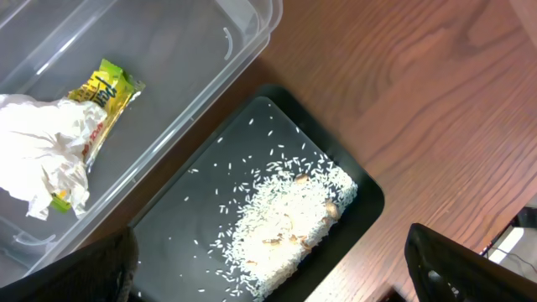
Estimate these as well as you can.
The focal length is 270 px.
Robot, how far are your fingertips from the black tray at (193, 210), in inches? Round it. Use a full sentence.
The distance from the fingertips to the black tray at (193, 210) is 8 inches.
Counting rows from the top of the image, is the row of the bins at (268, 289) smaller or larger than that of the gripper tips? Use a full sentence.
The row number is larger for the bins at (268, 289).
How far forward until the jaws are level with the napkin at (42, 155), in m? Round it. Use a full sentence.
In the gripper's forward direction, the gap from the tips to the napkin at (42, 155) measures 0.12 metres.
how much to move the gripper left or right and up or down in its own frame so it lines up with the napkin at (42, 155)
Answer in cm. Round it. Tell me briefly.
You'd move 18 centimetres to the left and 2 centimetres down.
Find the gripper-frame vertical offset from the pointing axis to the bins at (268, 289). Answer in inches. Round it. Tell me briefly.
Shift 8 inches down.
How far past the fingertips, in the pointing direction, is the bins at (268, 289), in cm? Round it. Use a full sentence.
The along-axis distance from the fingertips to the bins at (268, 289) works out to 15 centimetres.
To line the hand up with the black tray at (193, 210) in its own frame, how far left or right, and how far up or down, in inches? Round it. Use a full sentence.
It's 3 inches to the left and 4 inches down in the gripper's frame.
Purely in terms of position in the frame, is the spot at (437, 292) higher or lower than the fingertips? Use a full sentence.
In the frame, the spot at (437, 292) appears lower than the fingertips.
